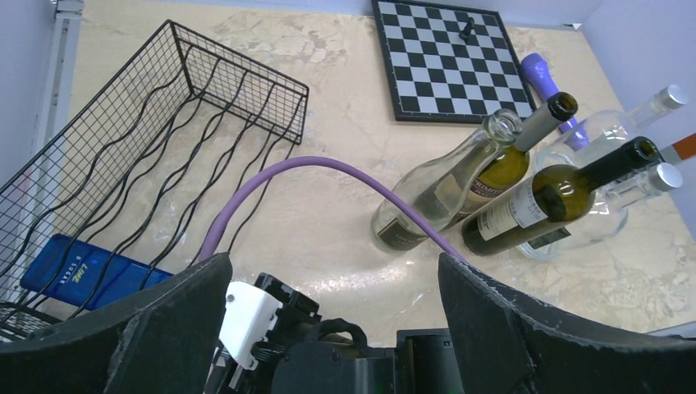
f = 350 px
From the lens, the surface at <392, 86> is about 65.7 centimeters away.
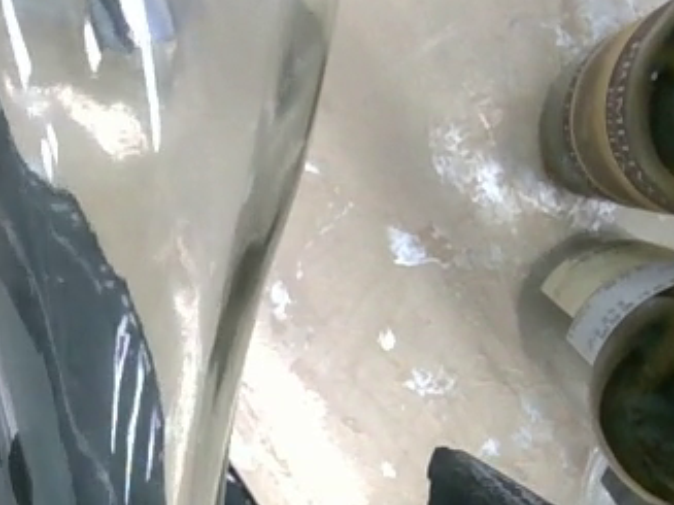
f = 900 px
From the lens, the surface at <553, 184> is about 45.8 centimeters away.
